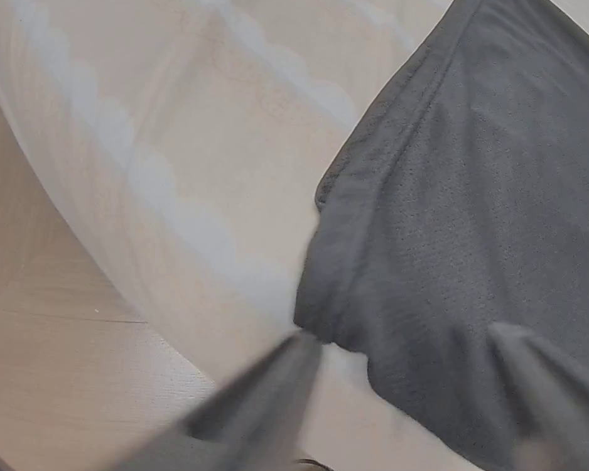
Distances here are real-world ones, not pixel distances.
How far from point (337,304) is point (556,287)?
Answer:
~11.0 cm
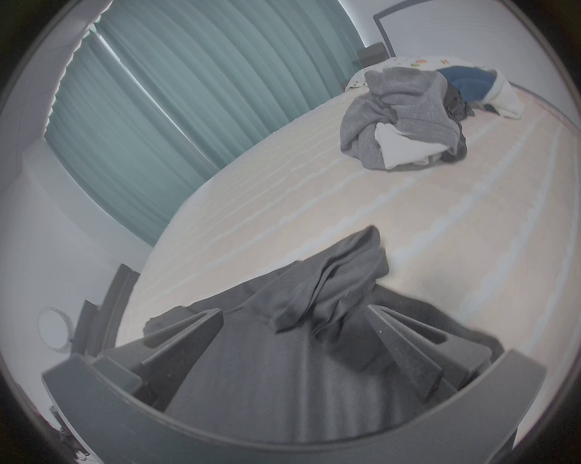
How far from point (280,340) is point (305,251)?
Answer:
~10.9 cm
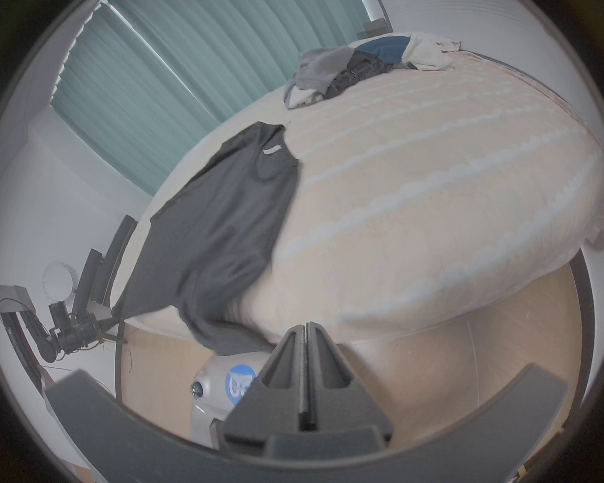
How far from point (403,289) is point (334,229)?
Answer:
~7.3 cm
